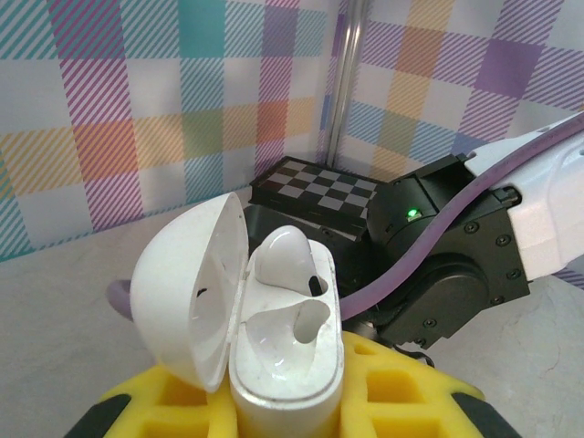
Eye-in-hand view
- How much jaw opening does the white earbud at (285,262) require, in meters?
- Somewhere near 0.013 meters.
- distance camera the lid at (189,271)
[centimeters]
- About 5.7 centimeters.
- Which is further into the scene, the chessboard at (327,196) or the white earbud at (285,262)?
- The more distant is the chessboard.
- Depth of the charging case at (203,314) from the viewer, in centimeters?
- The camera is 6.0 centimeters from the charging case at (203,314).
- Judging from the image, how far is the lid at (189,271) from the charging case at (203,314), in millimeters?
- I'd say 9 millimeters.
